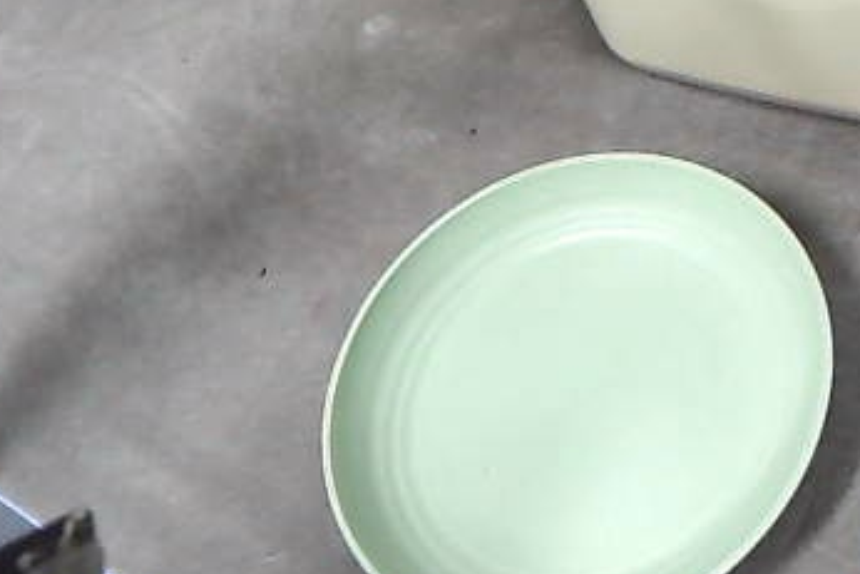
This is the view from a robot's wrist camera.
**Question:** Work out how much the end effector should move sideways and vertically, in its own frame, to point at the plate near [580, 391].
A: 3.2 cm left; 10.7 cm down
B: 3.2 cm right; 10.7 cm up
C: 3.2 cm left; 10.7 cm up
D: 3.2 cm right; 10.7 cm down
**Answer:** D

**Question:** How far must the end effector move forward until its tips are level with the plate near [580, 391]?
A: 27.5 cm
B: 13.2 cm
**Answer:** A

